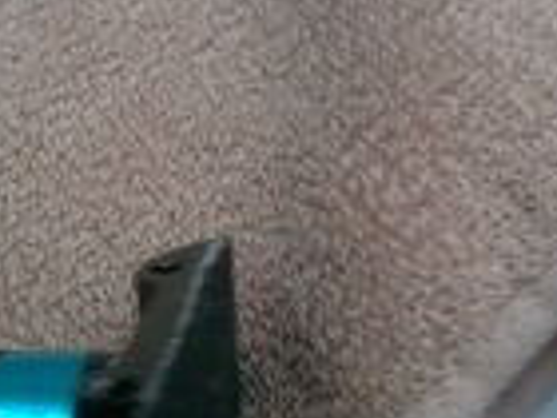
Could you estimate how far the surface at column 395, row 113 is from the camera? Answer: 11.0 centimetres.
Along the viewing direction, how far away is the surface at column 360, row 404? Answer: 9.2 centimetres.
How long would a straight line from the surface at column 236, row 252 to the surface at column 196, row 21 be? Answer: 4.2 centimetres.
what is distance of the surface at column 196, row 21 to the camera Answer: 13.2 centimetres.
What's the range from the camera to the surface at column 165, row 296? Answer: 8.7 centimetres.
